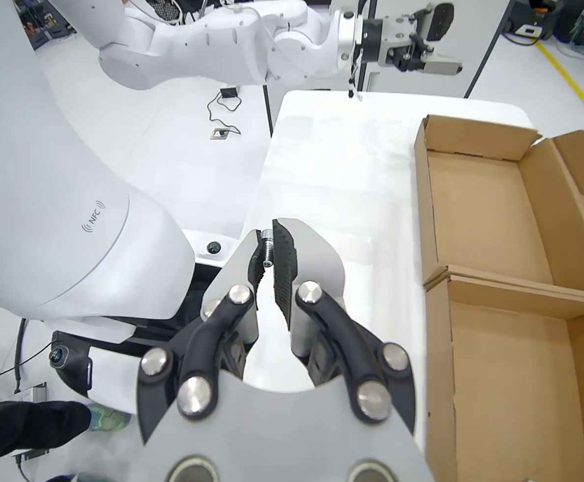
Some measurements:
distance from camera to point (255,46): 34.8 centimeters
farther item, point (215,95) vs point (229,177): Point (215,95)
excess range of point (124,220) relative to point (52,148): 9.0 centimeters
